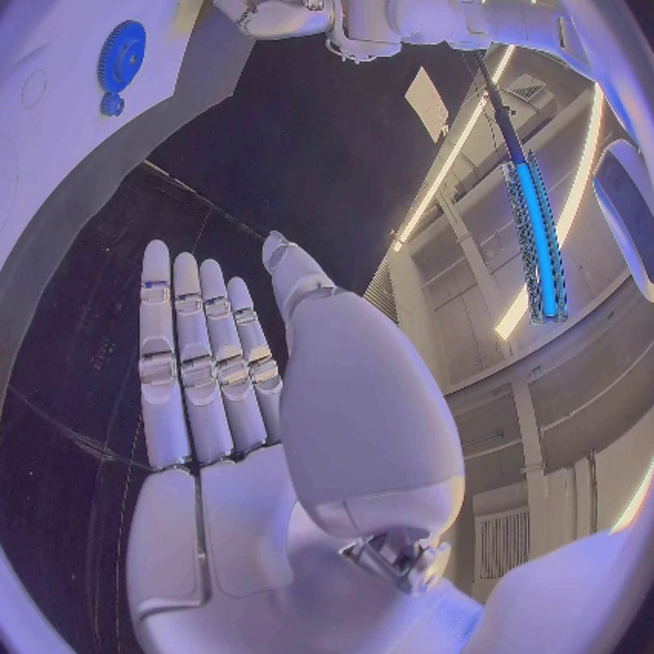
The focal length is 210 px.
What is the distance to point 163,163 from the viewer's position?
0.536m

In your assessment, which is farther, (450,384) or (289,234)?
(450,384)

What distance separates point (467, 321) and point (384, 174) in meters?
2.295

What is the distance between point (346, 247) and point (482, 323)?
90.70 inches

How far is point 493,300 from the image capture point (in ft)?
6.191

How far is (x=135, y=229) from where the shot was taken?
1.616 feet

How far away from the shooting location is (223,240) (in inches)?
28.80

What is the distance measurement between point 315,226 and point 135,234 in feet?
2.443

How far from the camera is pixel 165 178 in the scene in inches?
22.30

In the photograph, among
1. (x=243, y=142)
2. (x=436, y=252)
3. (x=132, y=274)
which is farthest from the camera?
(x=436, y=252)

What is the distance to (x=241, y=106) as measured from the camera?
21.55 inches

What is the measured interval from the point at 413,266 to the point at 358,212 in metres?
2.547

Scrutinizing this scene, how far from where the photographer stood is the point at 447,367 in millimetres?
2533

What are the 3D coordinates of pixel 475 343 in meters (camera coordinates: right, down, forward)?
(1.897, 0.176, 2.295)

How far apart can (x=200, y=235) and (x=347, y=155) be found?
26.93 inches

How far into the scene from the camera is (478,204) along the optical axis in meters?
2.547

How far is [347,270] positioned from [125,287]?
0.988 m

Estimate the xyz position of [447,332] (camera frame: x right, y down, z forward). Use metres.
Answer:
(1.701, 0.070, 2.674)

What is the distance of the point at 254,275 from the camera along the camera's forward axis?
796mm

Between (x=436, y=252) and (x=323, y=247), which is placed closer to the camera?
(x=323, y=247)

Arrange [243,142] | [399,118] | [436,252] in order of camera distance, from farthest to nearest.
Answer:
[436,252] > [399,118] > [243,142]

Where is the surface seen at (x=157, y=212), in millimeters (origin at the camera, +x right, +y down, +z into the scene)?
(-618, -338, 555)

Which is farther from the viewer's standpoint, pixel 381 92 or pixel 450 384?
pixel 450 384
